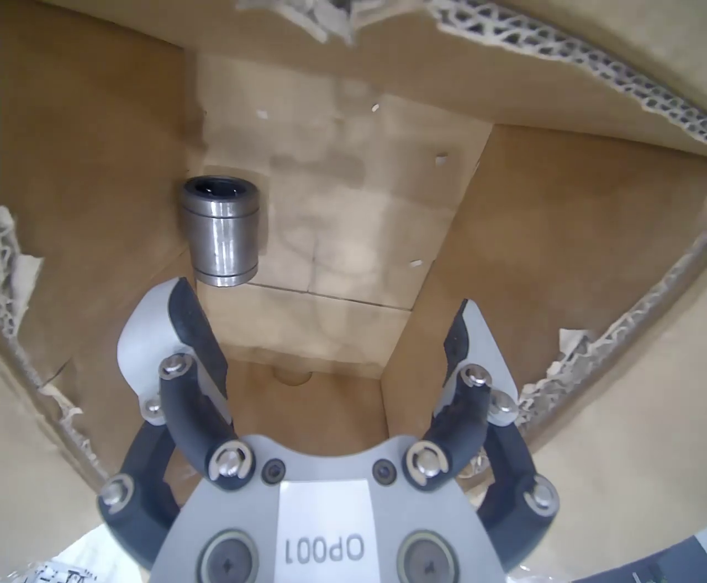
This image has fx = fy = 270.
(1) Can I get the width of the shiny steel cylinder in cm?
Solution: ~5.1 cm
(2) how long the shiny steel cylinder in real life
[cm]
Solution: ~8.1 cm
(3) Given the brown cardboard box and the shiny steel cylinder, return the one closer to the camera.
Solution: The brown cardboard box
